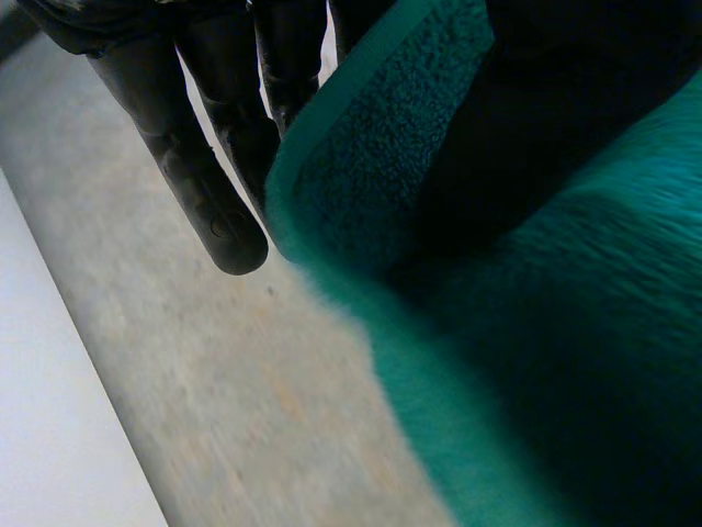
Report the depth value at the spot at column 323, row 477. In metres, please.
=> 0.547
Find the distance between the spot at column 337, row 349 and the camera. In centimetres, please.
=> 60.0
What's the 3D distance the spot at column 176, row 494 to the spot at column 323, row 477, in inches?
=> 8.5
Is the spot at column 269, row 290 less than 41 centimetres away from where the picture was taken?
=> no
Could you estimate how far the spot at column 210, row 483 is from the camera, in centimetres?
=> 58.4
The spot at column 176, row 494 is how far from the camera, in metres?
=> 0.591
